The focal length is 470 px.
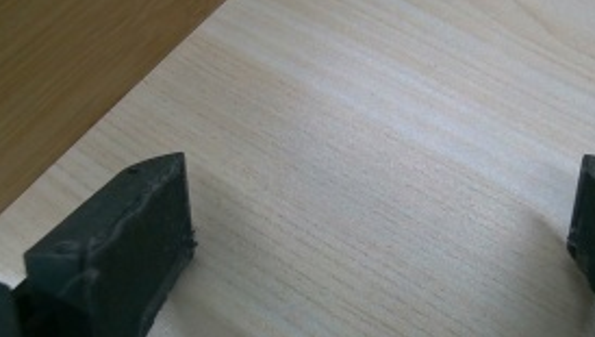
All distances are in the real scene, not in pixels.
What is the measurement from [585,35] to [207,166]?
10.7 cm

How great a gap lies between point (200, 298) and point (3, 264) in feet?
0.145

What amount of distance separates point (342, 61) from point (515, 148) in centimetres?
4.9

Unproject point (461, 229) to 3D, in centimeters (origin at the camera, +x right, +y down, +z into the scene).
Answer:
(3.6, 1.3, 10.2)

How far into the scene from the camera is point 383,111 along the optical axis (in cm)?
11.7

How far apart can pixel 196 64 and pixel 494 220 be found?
85mm

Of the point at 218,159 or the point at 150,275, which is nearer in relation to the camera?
the point at 150,275

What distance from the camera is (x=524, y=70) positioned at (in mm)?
119

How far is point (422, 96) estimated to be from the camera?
4.64 inches

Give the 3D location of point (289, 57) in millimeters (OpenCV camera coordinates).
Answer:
(-2, -30, 127)

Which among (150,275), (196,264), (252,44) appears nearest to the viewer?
(150,275)

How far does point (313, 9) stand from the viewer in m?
0.134

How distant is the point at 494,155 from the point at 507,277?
29mm

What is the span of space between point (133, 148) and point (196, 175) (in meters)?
0.018

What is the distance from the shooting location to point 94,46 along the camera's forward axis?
0.358ft

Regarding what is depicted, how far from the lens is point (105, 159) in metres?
0.117

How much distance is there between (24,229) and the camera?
111 millimetres

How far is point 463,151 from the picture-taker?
110 mm

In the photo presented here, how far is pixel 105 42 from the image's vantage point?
111 millimetres

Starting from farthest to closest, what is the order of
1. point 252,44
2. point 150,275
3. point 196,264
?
point 252,44 → point 196,264 → point 150,275

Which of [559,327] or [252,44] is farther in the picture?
[252,44]

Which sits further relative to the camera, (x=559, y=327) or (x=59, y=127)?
(x=59, y=127)

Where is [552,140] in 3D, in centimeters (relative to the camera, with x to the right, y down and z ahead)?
(6.2, -0.7, 10.9)
